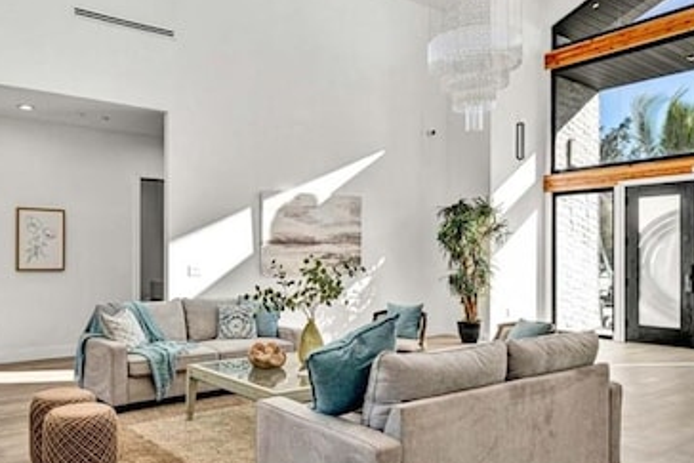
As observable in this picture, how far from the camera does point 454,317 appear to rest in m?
9.36

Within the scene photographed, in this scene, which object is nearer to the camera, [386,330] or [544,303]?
[386,330]

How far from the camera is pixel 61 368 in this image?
6019 mm

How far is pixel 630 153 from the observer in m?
9.27

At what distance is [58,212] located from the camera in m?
6.60

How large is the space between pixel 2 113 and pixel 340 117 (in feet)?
13.8

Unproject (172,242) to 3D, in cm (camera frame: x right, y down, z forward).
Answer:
(-193, 12, 636)

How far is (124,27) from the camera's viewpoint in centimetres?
600

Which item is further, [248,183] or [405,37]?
[405,37]

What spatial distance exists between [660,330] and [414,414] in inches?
303

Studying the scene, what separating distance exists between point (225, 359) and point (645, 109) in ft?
23.6

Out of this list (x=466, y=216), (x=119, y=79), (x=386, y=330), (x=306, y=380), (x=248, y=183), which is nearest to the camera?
(x=386, y=330)

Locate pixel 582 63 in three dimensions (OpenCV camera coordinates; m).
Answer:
(3.48, -2.54, 9.62)

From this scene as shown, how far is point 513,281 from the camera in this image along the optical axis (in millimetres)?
9313

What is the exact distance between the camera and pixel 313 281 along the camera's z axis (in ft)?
14.9

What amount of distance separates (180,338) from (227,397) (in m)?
0.81

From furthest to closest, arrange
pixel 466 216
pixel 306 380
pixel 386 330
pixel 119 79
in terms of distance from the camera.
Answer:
pixel 466 216 > pixel 119 79 > pixel 306 380 > pixel 386 330

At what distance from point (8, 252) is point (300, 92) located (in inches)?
159

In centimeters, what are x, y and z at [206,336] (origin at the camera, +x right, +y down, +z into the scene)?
(-140, 103, 577)

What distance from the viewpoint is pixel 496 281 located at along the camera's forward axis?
29.7 feet

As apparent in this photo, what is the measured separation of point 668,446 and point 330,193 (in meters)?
4.79

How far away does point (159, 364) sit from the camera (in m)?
4.74
